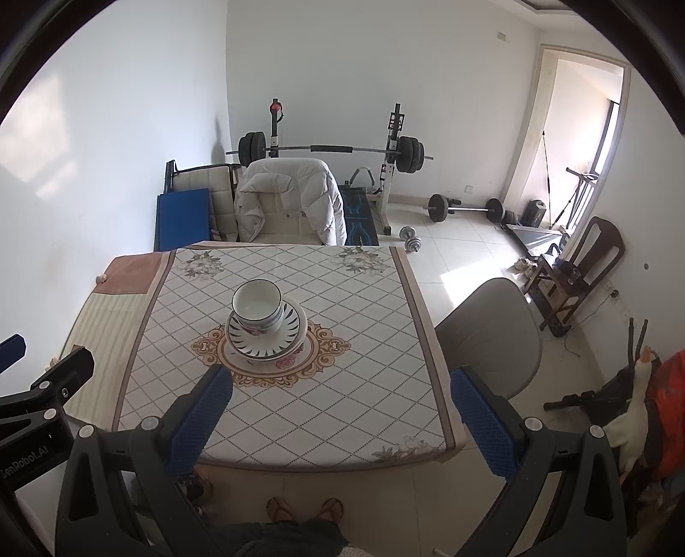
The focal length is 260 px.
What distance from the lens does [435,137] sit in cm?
208.4

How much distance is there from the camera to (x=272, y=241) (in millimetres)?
1370

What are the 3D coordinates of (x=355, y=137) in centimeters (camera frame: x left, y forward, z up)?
(-13.7, 208.7, 138.6)

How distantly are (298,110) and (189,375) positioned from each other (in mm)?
2214

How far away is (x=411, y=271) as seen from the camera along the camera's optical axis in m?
0.833

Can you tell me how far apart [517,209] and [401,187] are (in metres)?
1.503

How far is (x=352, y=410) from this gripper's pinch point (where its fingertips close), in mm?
447

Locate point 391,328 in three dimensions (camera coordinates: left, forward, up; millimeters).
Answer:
(-132, 675, -97)

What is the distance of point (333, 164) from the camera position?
222.2 cm

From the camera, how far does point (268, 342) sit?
0.596 meters

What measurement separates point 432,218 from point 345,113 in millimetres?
1293

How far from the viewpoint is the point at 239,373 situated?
1.827ft

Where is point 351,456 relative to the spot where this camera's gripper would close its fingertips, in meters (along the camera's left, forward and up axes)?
(-0.021, 0.320, -0.292)

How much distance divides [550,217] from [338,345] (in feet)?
11.611

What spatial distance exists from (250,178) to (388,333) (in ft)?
3.386

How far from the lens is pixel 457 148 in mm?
2148

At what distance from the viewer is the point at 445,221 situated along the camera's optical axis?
2.460m

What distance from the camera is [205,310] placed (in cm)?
67.1

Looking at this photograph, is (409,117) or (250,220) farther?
(409,117)

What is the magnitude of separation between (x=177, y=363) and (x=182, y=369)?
24 mm

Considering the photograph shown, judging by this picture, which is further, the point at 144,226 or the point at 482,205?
the point at 482,205

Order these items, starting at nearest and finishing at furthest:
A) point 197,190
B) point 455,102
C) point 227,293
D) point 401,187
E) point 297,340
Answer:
point 297,340 < point 227,293 < point 197,190 < point 455,102 < point 401,187

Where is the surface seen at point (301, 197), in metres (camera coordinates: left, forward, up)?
(0.200, 1.267, 0.473)

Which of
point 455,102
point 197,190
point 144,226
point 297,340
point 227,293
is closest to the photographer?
point 297,340

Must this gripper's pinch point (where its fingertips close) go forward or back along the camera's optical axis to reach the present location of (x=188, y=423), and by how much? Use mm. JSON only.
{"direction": "back", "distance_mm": 54}

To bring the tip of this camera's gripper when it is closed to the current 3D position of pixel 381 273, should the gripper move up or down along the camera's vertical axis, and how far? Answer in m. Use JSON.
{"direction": "up", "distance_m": 0.091}

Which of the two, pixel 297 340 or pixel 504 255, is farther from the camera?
pixel 504 255
